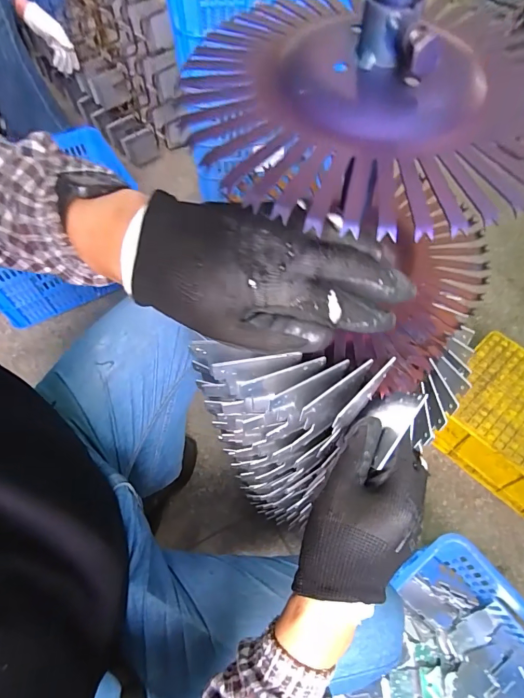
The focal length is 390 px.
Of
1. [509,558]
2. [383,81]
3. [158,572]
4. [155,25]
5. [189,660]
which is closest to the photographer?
[383,81]

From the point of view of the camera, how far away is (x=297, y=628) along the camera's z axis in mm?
248

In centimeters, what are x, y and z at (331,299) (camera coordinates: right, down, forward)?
(4.6, -2.9, 26.3)

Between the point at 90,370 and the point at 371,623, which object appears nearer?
the point at 371,623

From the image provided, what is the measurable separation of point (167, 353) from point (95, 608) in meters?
0.374

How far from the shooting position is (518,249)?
46.43 inches

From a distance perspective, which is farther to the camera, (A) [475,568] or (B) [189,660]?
(A) [475,568]

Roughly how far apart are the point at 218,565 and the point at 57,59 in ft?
4.621

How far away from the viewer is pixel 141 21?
4.112 ft

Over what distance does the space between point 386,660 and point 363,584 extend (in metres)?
0.271

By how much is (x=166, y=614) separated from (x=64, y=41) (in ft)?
4.657

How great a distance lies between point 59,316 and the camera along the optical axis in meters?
1.190

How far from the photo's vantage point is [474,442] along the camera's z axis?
32.63 inches

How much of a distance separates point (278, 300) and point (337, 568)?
0.188 metres

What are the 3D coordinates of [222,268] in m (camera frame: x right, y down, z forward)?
(-0.023, -0.046, 0.257)

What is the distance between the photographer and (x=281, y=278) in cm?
25.5

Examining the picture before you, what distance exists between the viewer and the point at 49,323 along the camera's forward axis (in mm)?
1175

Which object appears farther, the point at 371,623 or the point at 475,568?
the point at 475,568

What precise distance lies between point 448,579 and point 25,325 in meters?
1.197

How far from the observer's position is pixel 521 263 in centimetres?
115.6

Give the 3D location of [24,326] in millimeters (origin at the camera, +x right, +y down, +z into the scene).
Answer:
(-638, -43, 1145)

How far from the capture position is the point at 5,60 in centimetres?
114.8

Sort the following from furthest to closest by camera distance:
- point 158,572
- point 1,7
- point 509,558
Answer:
1. point 1,7
2. point 509,558
3. point 158,572
